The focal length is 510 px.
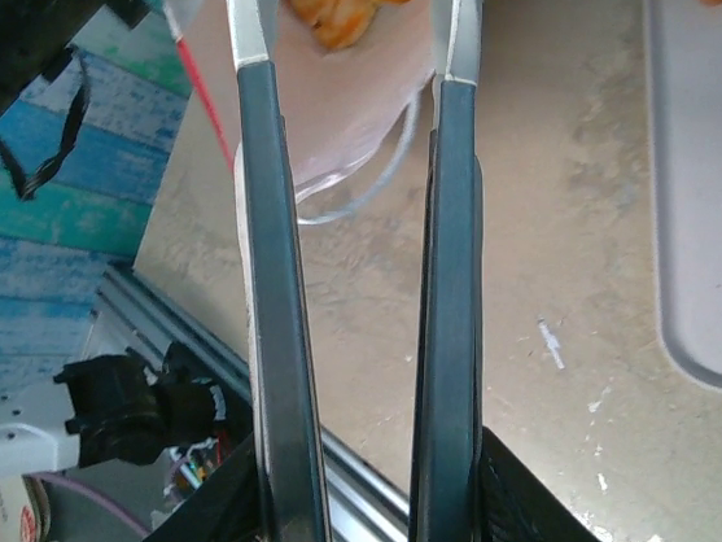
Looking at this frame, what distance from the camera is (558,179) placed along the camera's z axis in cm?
34.4

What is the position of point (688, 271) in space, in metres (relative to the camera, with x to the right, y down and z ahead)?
(0.187, 0.000, 0.286)

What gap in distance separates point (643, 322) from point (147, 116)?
2.107 feet

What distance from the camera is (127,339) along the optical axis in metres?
0.66

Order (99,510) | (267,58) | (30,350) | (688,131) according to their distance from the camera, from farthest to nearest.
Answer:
1. (30,350)
2. (99,510)
3. (688,131)
4. (267,58)

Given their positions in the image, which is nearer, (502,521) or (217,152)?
(502,521)

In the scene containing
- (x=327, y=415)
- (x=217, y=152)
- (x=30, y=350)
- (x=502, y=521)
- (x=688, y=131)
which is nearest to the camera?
(x=502, y=521)

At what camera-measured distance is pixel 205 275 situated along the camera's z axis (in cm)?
57.5

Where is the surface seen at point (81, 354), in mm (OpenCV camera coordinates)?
(-407, 122, 733)

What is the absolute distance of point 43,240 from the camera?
2.130 ft

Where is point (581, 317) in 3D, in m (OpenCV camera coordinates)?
(0.140, 0.029, 0.322)

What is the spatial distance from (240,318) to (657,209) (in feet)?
1.27

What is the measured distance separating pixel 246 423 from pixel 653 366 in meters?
0.35

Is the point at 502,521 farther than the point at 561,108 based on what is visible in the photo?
No

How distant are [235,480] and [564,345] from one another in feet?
0.97

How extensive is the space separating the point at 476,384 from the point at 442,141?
4.3cm

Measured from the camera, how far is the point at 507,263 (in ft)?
1.17

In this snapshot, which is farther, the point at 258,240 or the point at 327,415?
the point at 327,415

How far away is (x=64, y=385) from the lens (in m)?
0.41

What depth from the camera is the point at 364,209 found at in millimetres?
444

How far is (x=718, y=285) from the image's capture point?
10.89 inches

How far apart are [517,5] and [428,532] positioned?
0.40 m

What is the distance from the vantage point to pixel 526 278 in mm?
347
